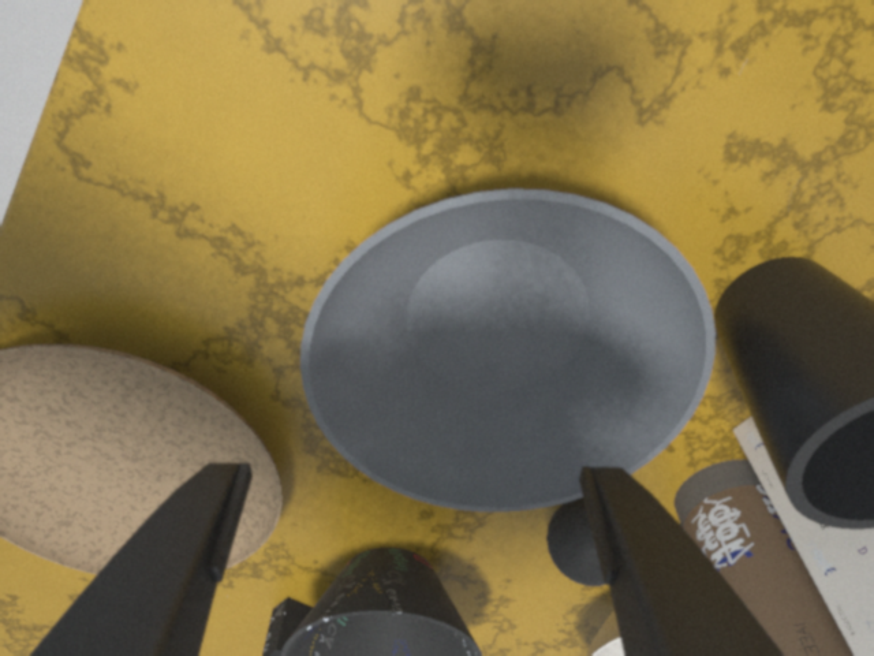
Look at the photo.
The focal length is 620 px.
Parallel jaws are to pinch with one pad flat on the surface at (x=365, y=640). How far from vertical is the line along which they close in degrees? 63 degrees.
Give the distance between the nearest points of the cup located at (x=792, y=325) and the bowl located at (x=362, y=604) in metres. 0.157 meters.
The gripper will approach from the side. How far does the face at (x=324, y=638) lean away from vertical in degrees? 27 degrees.
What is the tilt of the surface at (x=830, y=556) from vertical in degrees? 0 degrees.
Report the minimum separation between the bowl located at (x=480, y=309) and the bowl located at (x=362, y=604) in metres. 0.065 meters.
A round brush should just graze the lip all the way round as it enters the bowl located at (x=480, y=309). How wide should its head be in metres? 0.129 meters.
